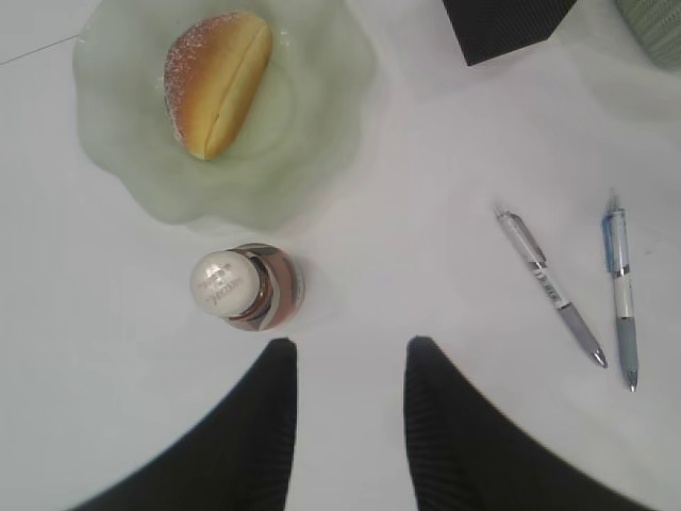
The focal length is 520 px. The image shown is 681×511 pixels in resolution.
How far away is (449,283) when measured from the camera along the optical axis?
412 millimetres

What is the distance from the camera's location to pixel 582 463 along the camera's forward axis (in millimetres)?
395

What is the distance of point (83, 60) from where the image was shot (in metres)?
0.383

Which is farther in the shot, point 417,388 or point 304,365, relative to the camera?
point 304,365

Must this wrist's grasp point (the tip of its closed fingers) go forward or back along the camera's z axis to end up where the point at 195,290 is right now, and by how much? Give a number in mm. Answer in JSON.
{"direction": "forward", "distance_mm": 128}

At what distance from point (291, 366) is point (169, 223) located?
11.68 inches

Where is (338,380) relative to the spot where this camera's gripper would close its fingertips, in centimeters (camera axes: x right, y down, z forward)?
(-0.4, 7.8, 28.4)

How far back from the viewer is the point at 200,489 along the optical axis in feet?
0.215

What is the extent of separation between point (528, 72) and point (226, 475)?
0.433 metres

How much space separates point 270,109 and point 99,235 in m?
0.171

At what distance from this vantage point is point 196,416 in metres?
0.404

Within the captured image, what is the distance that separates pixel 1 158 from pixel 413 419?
445 millimetres

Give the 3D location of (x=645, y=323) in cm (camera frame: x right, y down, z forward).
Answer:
(23.4, 6.5, 40.7)

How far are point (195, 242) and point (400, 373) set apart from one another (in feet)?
0.629

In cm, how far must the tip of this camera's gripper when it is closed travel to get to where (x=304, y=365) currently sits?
29.5

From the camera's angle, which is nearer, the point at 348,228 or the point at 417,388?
the point at 417,388

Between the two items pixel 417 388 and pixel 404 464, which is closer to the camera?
pixel 417 388

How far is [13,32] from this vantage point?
44.2 centimetres

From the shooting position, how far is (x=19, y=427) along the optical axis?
0.405 m

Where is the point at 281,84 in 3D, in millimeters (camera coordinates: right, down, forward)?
(-49, -125, 428)

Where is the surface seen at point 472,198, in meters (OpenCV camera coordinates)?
(0.106, -0.032, 0.420)

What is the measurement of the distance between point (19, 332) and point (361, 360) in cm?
26.8

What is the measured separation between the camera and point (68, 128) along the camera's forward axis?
0.432m

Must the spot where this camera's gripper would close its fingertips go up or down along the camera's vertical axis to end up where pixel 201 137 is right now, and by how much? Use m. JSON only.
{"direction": "up", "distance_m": 0.104}

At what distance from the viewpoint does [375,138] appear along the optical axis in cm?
42.6
